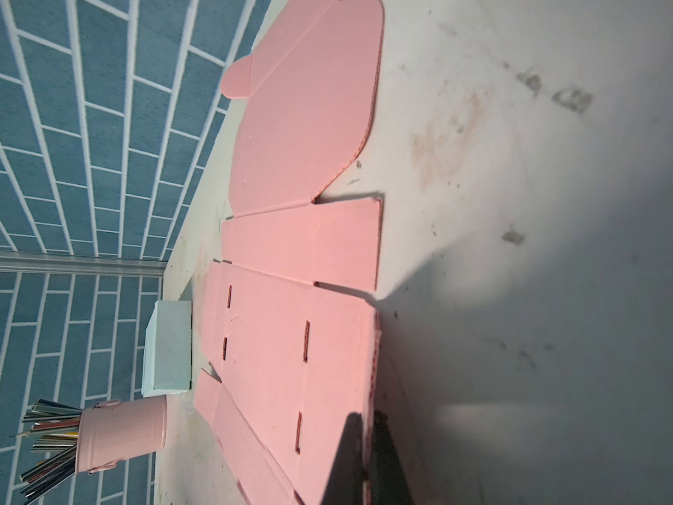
The spot at [532, 102] has a depth from the camera of 7.2 centimeters.
The spot at [120, 381] appears at a camera distance of 69.3 centimeters.
The camera is separated from the spot at [55, 169] by 46.1 centimeters.
